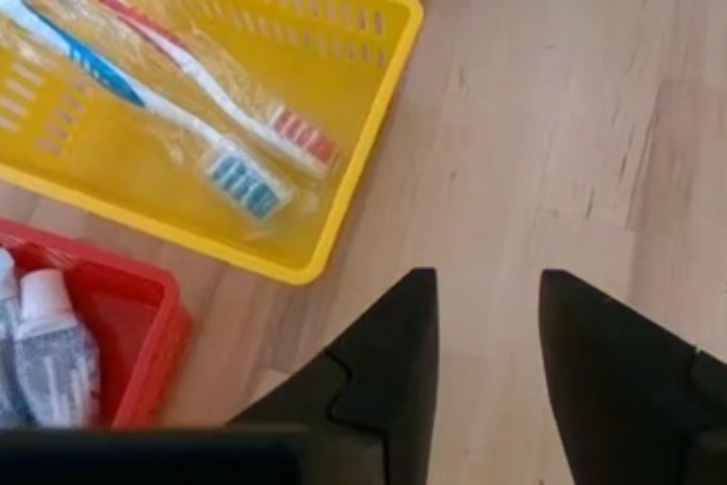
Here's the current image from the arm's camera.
| the yellow basket seen at [182, 82] side-to-side offset from the jaws | left 4.3 inches |
| the yellow basket seen at [182, 82] forward offset from the jaw tips along the gripper's axis | 6.4 inches |
